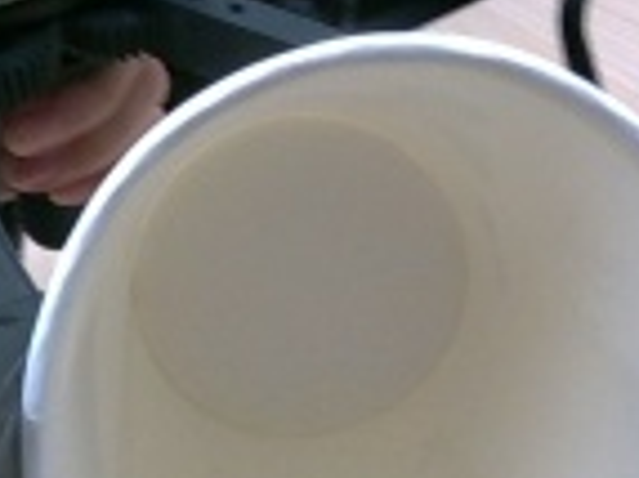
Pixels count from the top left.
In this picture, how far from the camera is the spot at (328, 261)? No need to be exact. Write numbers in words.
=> thirteen centimetres
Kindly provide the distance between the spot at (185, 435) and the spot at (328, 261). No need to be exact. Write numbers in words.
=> three centimetres
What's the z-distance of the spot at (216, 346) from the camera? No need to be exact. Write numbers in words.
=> fourteen centimetres
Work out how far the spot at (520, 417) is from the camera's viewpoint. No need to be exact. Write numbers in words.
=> twelve centimetres
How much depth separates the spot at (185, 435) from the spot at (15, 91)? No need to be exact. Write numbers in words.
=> eight centimetres
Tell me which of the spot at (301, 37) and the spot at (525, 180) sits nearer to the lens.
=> the spot at (525, 180)
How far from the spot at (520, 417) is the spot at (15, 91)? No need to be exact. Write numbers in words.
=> fourteen centimetres
